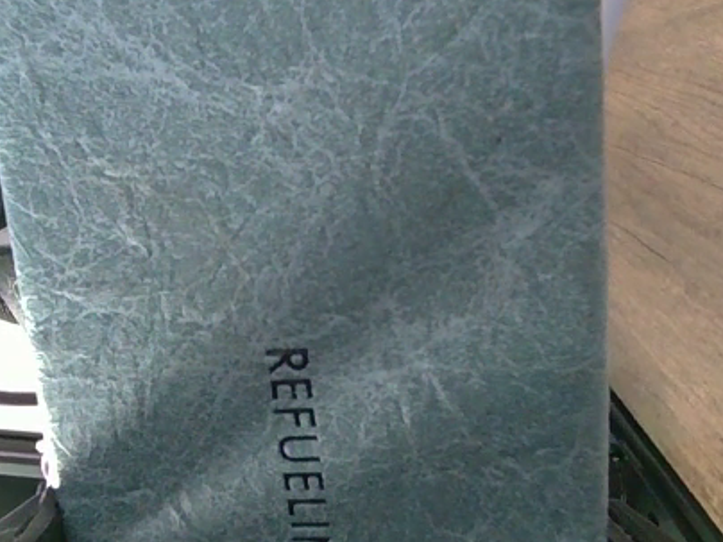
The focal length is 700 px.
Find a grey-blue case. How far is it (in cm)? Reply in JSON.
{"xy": [296, 101], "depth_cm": 7.0}
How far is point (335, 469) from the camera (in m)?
0.078
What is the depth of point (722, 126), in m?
0.472
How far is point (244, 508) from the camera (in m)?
0.080
